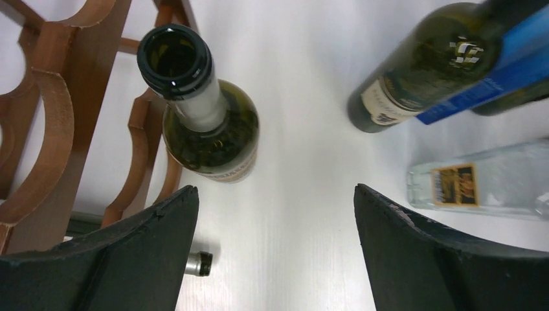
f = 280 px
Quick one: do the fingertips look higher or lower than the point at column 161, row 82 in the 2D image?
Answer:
Lower.
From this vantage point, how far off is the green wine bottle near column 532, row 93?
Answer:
34.7cm.
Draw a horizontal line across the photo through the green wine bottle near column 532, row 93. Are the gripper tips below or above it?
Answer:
Below.
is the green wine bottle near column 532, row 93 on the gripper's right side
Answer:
Yes.
